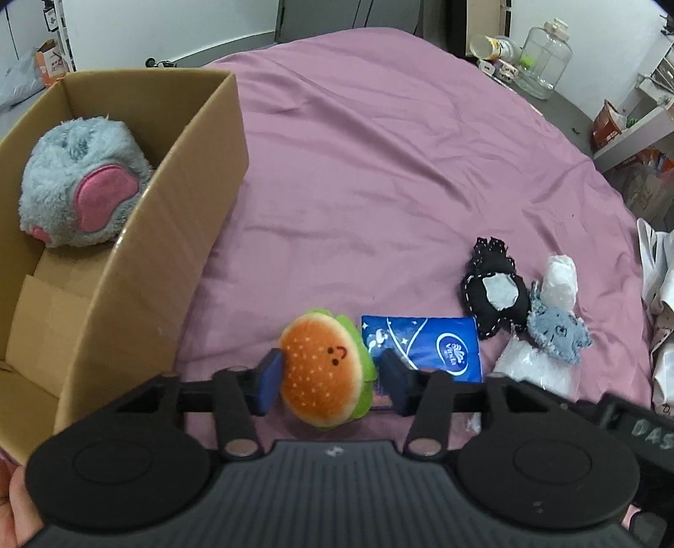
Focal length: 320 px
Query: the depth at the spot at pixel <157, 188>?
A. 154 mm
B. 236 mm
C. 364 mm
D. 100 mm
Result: D. 100 mm
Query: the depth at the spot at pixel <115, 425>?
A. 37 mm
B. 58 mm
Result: B. 58 mm
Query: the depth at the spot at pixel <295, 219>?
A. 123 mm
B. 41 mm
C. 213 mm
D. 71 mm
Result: C. 213 mm
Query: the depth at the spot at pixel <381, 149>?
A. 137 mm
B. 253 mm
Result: B. 253 mm
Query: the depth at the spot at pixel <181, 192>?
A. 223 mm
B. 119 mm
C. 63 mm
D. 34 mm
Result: B. 119 mm
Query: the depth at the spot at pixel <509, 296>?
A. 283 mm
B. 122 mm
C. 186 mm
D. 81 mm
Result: C. 186 mm
